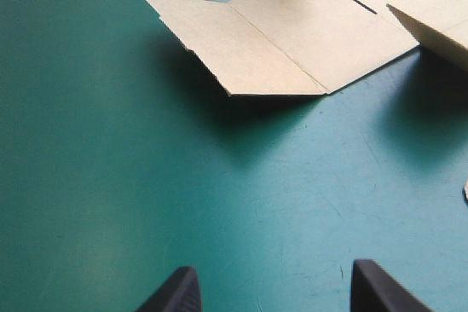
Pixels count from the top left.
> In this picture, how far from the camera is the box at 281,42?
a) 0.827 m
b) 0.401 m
b)
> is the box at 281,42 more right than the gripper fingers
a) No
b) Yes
b)
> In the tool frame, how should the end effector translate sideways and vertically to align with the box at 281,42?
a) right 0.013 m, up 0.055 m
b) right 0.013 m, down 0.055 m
a)
